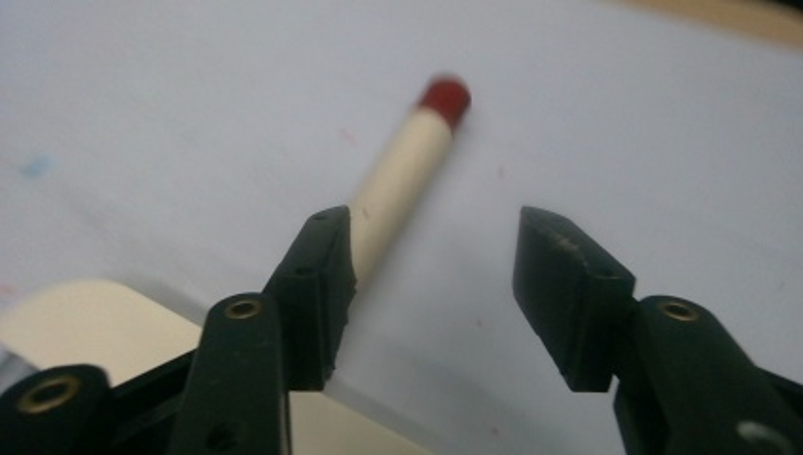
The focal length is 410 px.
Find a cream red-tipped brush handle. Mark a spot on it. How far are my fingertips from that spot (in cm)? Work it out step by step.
Where the fingertips would meet: pixel (433, 251), depth ~ 11.2 cm
Cream red-tipped brush handle: pixel (383, 203), depth ~ 16.8 cm
Forward = object depth - fingertip depth = 16.8 - 11.2 = 5.6 cm
Right of the fingertips ~ -1.6 cm
Down from the fingertips ~ -1.6 cm
Total distance = sqrt(forward**2 + right**2 + down**2) = sqrt(5.6**2 + (-1.6)**2 + (-1.6)**2) = 6.0 cm
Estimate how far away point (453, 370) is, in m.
0.14
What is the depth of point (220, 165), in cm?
18.5
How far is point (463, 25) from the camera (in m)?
0.25
